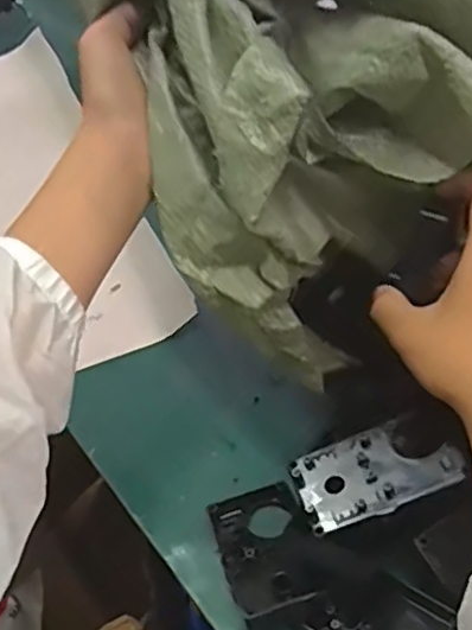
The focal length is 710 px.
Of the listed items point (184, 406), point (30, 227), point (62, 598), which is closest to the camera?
point (30, 227)

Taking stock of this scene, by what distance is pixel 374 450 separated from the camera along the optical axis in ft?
1.408

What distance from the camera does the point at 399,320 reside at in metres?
0.427

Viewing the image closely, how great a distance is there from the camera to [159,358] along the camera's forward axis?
23.63 inches

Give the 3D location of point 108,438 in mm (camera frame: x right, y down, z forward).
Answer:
(-100, 98, 547)

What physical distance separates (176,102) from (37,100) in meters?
0.496

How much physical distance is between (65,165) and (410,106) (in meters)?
0.210

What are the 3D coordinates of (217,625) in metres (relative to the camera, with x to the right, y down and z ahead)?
(-0.012, 0.199, 0.425)

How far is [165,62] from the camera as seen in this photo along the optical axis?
501 mm

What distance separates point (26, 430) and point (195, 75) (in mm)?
213

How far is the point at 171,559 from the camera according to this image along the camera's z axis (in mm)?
467

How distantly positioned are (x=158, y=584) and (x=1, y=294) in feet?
1.659

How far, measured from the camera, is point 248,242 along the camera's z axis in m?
0.456

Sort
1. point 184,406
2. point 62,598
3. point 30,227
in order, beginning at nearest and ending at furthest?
1. point 30,227
2. point 184,406
3. point 62,598

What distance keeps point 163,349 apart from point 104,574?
0.836m

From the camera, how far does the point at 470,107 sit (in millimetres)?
397

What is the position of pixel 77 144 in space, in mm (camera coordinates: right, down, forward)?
(-99, -102, 476)

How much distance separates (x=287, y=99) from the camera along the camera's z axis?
0.386m

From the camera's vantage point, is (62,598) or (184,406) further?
(62,598)

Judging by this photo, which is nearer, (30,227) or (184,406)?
(30,227)

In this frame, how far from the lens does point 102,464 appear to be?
1.753ft

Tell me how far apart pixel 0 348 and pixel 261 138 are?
177mm
